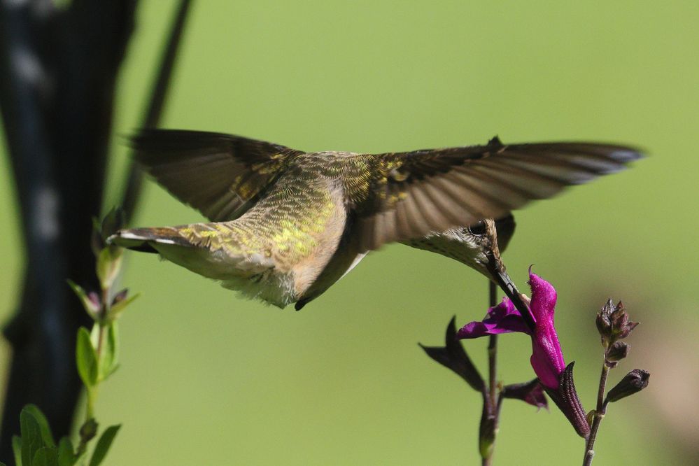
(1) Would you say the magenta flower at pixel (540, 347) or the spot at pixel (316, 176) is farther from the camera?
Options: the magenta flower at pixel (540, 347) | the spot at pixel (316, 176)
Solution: the spot at pixel (316, 176)
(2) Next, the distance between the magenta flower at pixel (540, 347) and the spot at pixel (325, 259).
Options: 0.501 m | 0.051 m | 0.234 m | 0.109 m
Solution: 0.051 m
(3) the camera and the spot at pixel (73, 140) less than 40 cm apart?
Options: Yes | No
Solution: Yes
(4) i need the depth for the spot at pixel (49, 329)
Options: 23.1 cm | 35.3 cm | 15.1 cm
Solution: 23.1 cm
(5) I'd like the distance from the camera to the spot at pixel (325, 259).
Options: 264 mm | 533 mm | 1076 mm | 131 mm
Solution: 264 mm
